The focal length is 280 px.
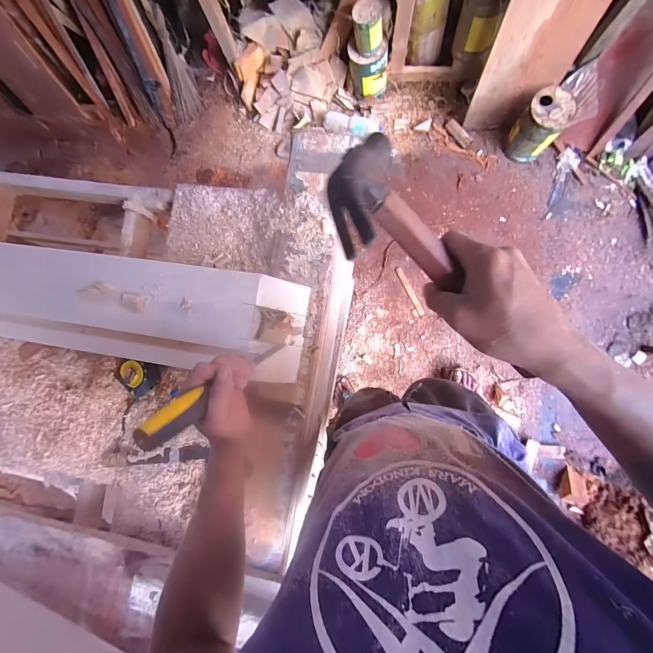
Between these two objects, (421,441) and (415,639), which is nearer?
(415,639)

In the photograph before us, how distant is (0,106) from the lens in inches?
64.56

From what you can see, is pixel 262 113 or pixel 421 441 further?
pixel 262 113

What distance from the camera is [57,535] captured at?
1.805 feet

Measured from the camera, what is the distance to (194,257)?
59.4 centimetres

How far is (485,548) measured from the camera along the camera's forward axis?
21.5 centimetres

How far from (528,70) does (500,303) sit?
1.506 meters

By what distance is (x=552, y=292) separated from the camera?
1.257 meters

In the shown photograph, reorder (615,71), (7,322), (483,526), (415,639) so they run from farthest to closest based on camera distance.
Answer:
(615,71) → (7,322) → (483,526) → (415,639)

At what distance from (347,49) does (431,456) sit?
1.657 metres

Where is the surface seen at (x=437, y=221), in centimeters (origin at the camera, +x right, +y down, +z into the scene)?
(52.0, -49.1, 133.6)

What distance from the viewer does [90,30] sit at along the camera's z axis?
4.308 feet

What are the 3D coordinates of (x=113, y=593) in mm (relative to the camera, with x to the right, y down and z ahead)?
(-384, 481, 513)

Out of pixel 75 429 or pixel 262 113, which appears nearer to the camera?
pixel 75 429

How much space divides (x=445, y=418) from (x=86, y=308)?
2.114 feet

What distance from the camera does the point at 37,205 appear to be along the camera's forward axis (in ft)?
5.413

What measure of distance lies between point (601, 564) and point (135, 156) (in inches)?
85.80

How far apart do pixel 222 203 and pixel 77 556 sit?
2.376ft

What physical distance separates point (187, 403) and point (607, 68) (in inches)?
74.88

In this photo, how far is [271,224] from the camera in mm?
547

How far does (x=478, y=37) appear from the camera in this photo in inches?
44.45

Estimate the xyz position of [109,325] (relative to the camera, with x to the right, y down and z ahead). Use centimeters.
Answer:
(-37.7, -0.1, 49.5)

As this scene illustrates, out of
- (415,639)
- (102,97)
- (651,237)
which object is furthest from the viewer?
(102,97)
